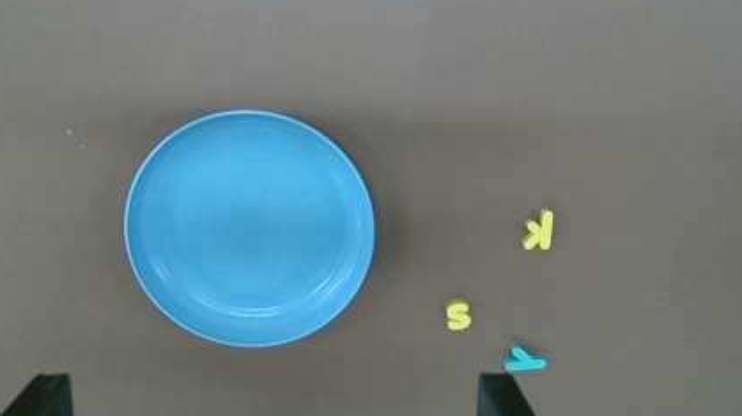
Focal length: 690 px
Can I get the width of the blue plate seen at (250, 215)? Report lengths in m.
It's about 0.198 m across.
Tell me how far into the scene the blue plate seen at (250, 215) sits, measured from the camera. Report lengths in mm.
It's 560 mm away.
